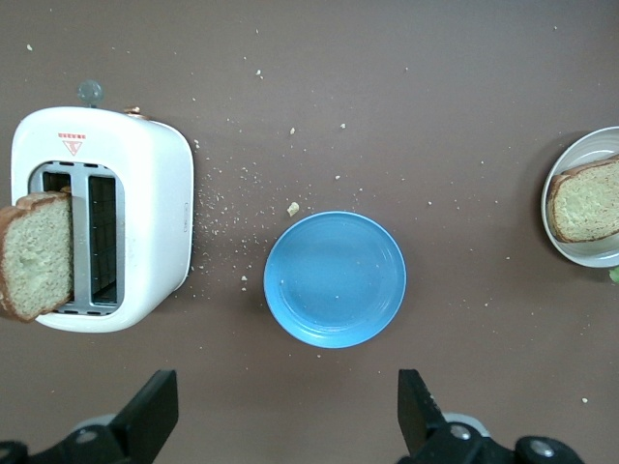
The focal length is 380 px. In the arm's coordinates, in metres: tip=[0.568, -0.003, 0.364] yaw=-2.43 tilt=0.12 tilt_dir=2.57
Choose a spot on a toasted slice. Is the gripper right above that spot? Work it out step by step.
Toasted slice: pixel (35, 226)
Where the gripper would land: (295, 229)
Gap right in the picture ≈ -0.221 m
Gap up in the picture ≈ 0.043 m
Picture right, in the arm's axes = (cos(yaw), sin(yaw)) = (cos(-2.43), sin(-2.43)) = (-0.757, -0.653)
Picture up, in the arm's axes = (-sin(yaw), cos(yaw)) = (0.653, -0.757)
Move = gap right * picture right + gap up * picture up = -0.221 * (-0.757, -0.653) + 0.043 * (0.653, -0.757) = (0.195, 0.112) m
Goal = tip + move = (0.568, -0.003) + (0.195, 0.112) = (0.763, 0.109) m
Length of the move = sqrt(0.195^2 + 0.112^2) = 0.225 m
Lined up (within 0.02 m)? 0.225 >= 0.02, so no
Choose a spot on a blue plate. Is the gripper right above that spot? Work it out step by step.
Blue plate: pixel (336, 271)
Where the gripper would land: (295, 229)
Gap right in the picture ≈ 0.055 m
Gap up in the picture ≈ -0.065 m
Picture right, in the arm's axes = (cos(yaw), sin(yaw)) = (cos(-2.43), sin(-2.43)) = (-0.757, -0.653)
Picture up, in the arm's axes = (-sin(yaw), cos(yaw)) = (0.653, -0.757)
Move = gap right * picture right + gap up * picture up = 0.055 * (-0.757, -0.653) + (-0.065) * (0.653, -0.757) = (-0.084, 0.013) m
Goal = tip + move = (0.568, -0.003) + (-0.084, 0.013) = (0.484, 0.010) m
Length of the move = sqrt((-0.084)^2 + 0.013^2) = 0.085 m
Lined up (within 0.02 m)? 0.085 >= 0.02, so no
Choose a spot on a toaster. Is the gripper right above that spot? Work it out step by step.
Toaster: pixel (126, 163)
Where the gripper would land: (295, 229)
Gap right in the picture ≈ -0.154 m
Gap up in the picture ≈ 0.093 m
Picture right, in the arm's axes = (cos(yaw), sin(yaw)) = (cos(-2.43), sin(-2.43)) = (-0.757, -0.653)
Picture up, in the arm's axes = (-sin(yaw), cos(yaw)) = (0.653, -0.757)
Move = gap right * picture right + gap up * picture up = -0.154 * (-0.757, -0.653) + 0.093 * (0.653, -0.757) = (0.177, 0.030) m
Goal = tip + move = (0.568, -0.003) + (0.177, 0.030) = (0.745, 0.027) m
Length of the move = sqrt(0.177^2 + 0.030^2) = 0.180 m
Lined up (within 0.02 m)? 0.180 >= 0.02, so no
